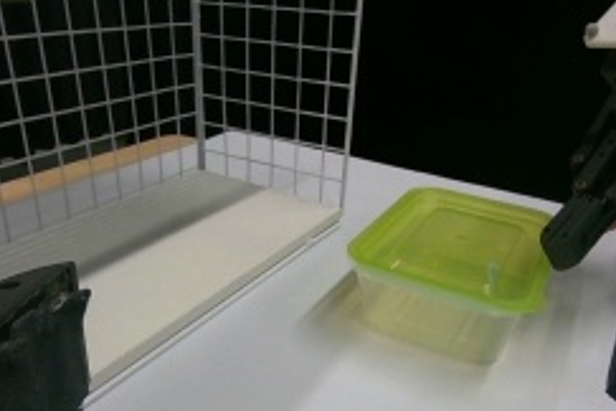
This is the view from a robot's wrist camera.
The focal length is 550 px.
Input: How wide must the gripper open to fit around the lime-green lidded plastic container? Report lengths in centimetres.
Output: 10.9 centimeters
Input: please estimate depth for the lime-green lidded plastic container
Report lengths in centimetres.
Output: 38.9 centimeters
